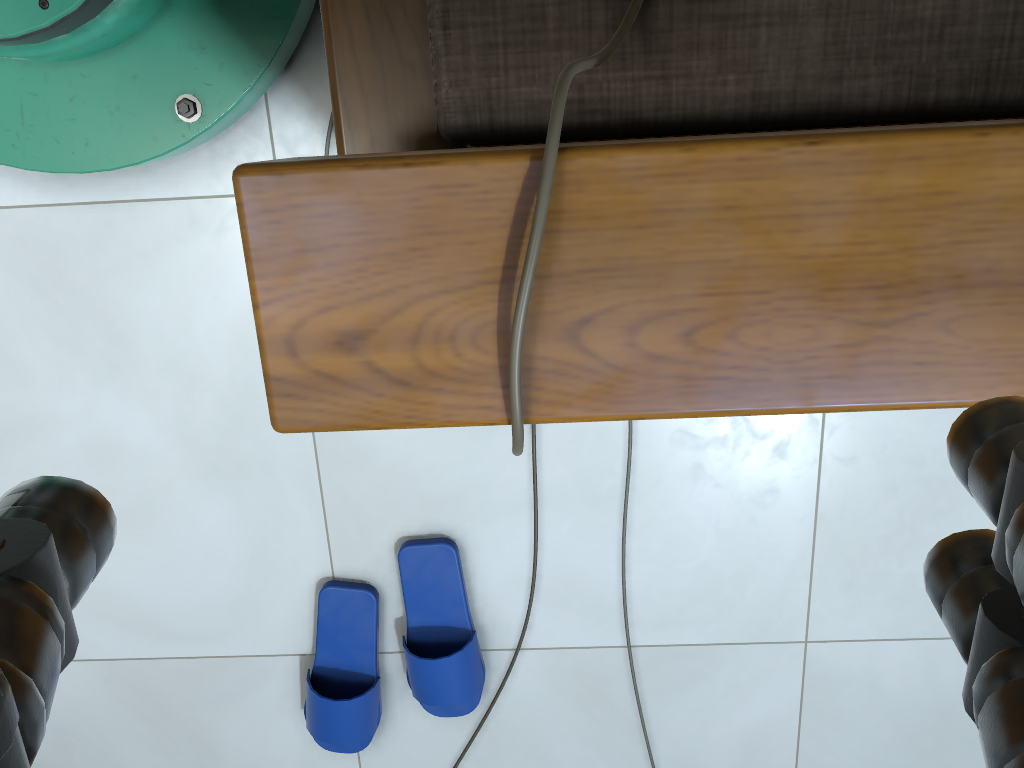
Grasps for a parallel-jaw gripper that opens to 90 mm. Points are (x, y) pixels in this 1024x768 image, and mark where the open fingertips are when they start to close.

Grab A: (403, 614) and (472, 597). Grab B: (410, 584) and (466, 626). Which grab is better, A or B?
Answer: A

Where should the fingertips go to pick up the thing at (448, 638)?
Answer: [[403, 610], [475, 605]]

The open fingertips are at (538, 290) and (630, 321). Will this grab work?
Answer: No

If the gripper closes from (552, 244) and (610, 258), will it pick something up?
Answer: No

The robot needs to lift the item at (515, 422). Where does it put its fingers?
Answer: [[485, 290], [559, 298]]

